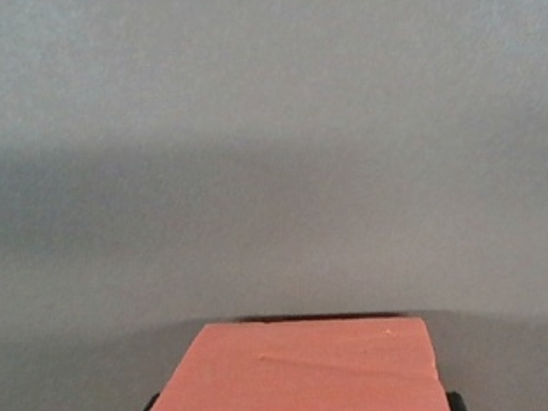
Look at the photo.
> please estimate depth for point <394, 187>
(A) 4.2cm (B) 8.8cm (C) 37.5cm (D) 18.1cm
(D) 18.1cm
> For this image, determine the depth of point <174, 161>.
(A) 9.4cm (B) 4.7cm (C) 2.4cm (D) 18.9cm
(D) 18.9cm
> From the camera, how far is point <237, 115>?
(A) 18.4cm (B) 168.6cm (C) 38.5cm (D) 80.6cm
(A) 18.4cm
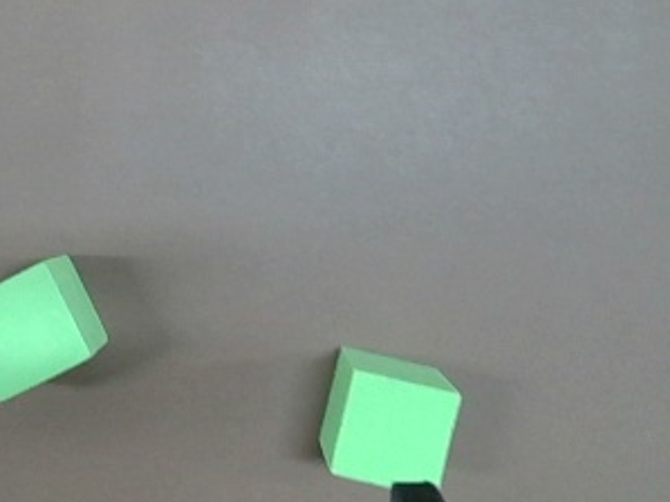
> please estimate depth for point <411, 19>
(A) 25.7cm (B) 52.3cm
(B) 52.3cm
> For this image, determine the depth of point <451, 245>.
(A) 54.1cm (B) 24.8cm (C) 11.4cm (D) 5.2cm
(A) 54.1cm
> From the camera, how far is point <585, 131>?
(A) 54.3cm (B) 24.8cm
(A) 54.3cm
